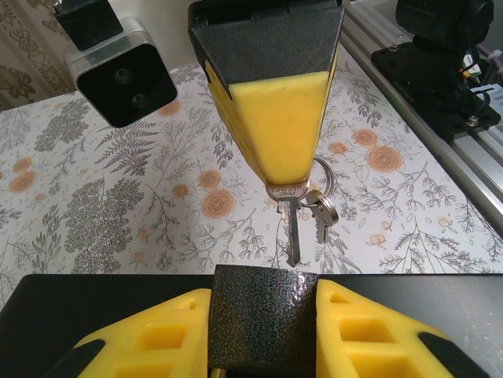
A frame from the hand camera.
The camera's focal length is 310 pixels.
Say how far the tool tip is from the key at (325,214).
Around 43 millimeters
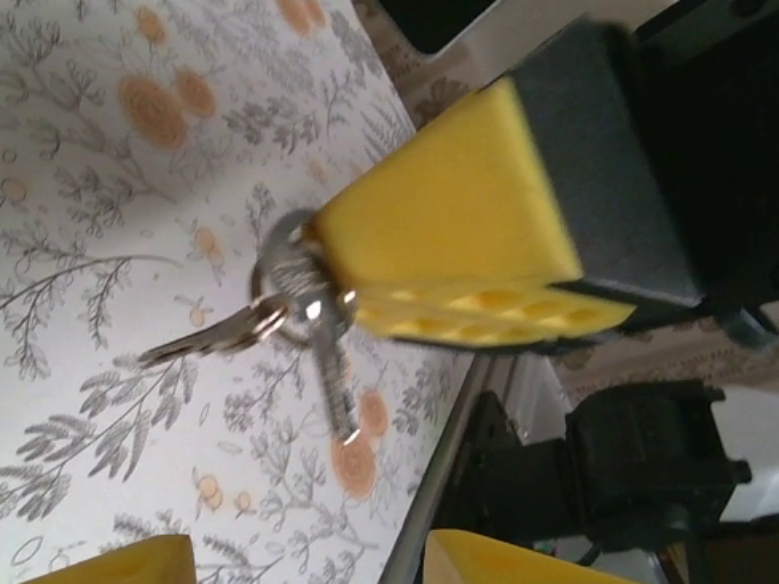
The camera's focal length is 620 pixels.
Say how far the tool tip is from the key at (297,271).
Around 46 millimeters
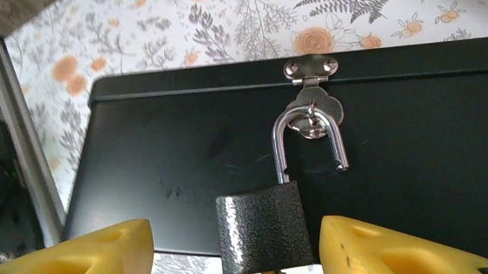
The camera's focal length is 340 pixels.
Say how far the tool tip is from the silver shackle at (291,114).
Around 57 millimeters
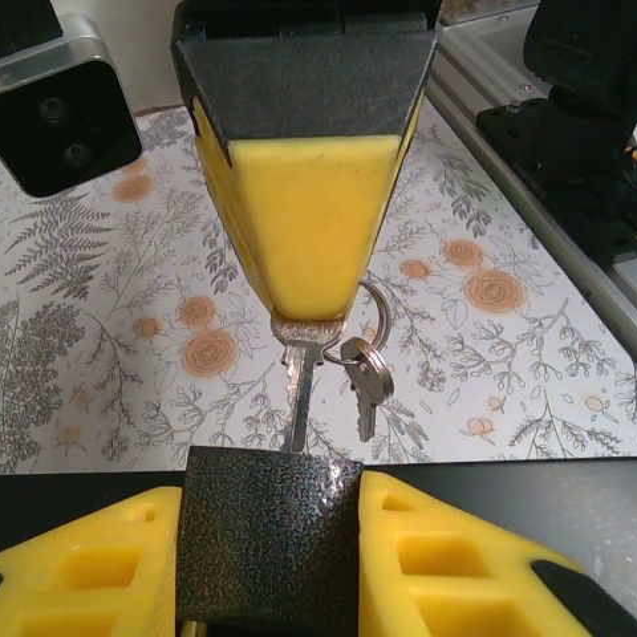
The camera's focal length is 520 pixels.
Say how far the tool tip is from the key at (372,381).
Around 39 millimeters
